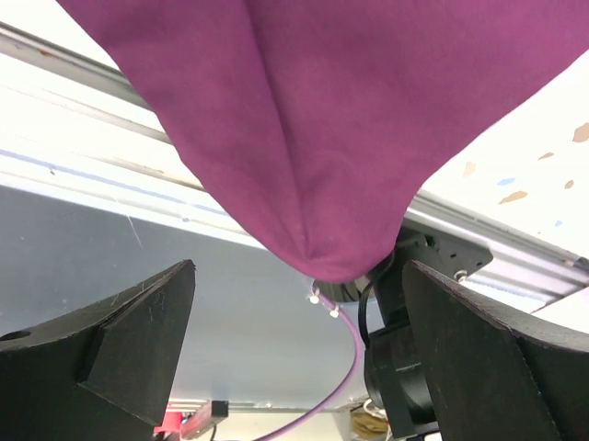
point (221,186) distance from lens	23 cm.
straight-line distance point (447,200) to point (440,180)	3 cm.
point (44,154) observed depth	21 cm.
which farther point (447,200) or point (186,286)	Point (447,200).
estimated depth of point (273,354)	49 cm.
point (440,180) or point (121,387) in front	Point (121,387).
